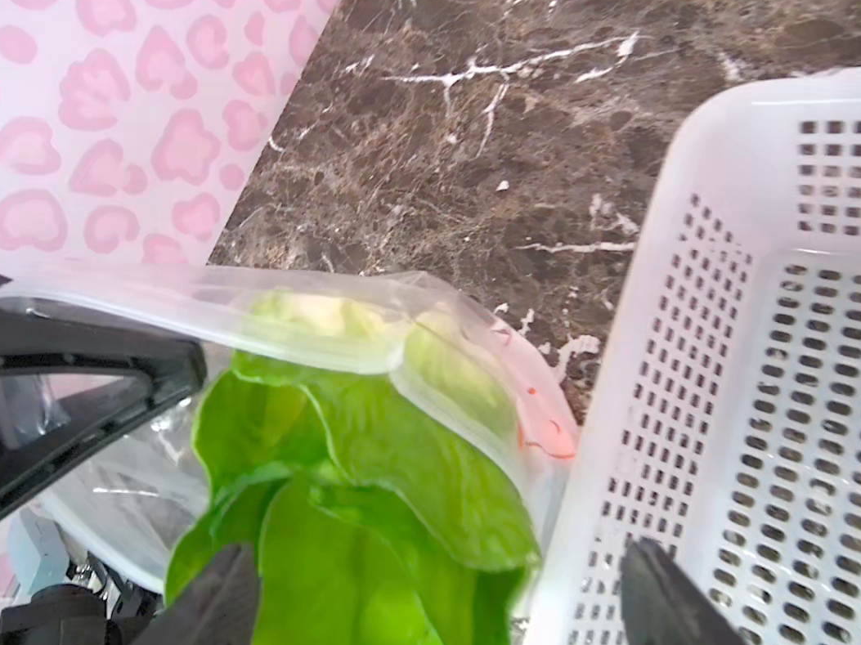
Measured sideways from the fingers, the position of the zipper near (162, 296) is 0.078 m left.
The forward distance from the fingertips along the gripper's pointing direction to the zipper near (162, 296) is 0.080 m.
